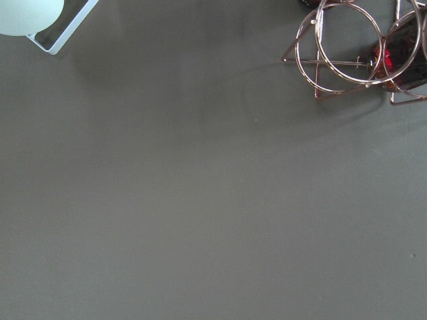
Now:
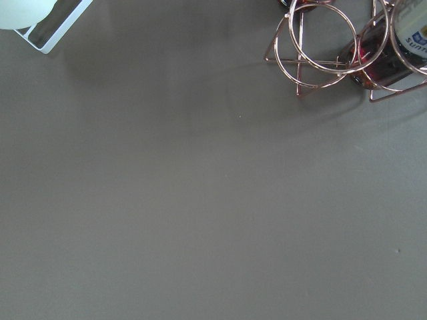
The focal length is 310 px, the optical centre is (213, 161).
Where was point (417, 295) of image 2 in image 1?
out of view
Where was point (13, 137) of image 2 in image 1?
[23, 142]
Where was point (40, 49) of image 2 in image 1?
[47, 50]
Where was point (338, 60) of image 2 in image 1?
[359, 60]
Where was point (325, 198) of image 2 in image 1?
[341, 203]
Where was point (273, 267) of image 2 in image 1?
[288, 272]
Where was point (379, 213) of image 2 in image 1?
[396, 218]
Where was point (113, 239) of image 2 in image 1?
[127, 245]
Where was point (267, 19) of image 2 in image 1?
[284, 16]
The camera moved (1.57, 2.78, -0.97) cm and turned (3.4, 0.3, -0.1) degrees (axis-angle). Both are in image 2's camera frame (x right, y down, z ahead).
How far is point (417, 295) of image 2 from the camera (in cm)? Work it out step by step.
In image 1: out of view, so can't triangulate
Estimated depth ≈ 38.5 cm
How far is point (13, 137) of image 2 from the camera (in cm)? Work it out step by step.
In image 1: (23, 142)
Lens distortion: small
Without the rotation = (23, 142) rotated by (-3.4, -0.3, 0.1) degrees = (21, 160)
Disparity in y = 160 - 137 = 23 px
Pixels from centre = 160 - 161 = -1 px
Depth = (focal length * move down - pixels from centre * move ahead) / disparity = (310 * 2.78 - (-1) * (-0.97)) / 23 = (861.8 - 0.97) / 23 = 860.83 / 23 = 37.4 cm
